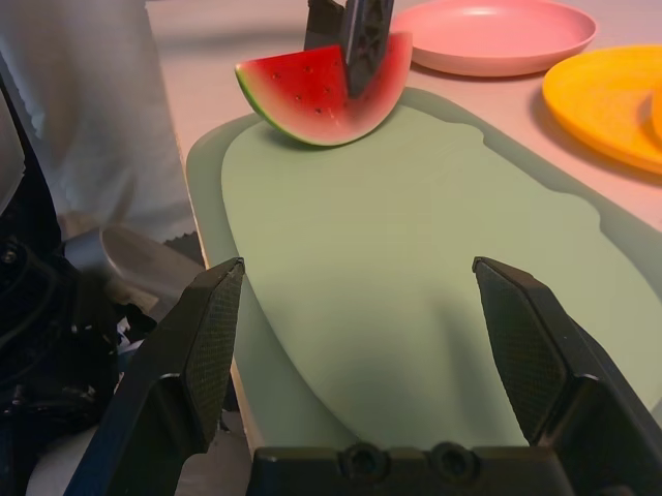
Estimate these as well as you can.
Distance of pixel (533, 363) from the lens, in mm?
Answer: 92 mm
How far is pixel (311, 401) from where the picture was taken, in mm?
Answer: 165 mm
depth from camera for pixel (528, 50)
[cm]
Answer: 37.0 cm
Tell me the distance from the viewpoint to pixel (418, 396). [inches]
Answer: 6.4 in
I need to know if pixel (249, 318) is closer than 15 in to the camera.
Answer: Yes
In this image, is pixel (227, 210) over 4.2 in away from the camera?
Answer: Yes
